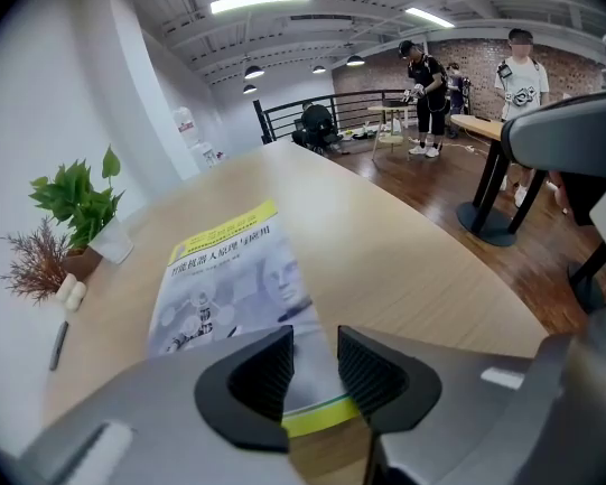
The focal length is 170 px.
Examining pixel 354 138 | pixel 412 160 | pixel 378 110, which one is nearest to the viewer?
pixel 378 110

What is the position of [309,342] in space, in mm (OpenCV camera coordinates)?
(4, 68, 105)

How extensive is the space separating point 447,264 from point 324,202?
179mm

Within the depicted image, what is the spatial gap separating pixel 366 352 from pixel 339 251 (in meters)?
0.114

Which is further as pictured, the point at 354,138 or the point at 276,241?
the point at 354,138

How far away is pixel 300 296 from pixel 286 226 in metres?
0.111

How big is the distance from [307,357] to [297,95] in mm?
6862

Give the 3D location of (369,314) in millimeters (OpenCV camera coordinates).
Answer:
(51, 56, 119)

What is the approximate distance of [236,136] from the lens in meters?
4.620

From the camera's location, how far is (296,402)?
78 mm

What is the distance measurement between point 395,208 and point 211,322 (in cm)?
24.6

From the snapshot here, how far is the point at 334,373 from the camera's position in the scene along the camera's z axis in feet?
0.284

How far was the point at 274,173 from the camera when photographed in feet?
1.301

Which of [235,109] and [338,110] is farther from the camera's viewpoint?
[235,109]

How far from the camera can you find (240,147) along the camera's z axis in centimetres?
483.6

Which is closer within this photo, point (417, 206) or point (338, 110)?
point (417, 206)

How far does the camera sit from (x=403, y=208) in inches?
7.88

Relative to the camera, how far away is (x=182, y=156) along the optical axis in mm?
1213

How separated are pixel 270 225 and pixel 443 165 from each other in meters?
2.685

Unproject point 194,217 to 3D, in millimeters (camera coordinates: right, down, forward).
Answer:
(-238, -54, 337)

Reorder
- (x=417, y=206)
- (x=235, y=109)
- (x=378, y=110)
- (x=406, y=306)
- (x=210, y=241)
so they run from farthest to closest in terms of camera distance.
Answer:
(x=235, y=109)
(x=378, y=110)
(x=417, y=206)
(x=210, y=241)
(x=406, y=306)

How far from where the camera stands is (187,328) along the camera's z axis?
0.436 feet

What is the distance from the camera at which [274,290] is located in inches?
5.70
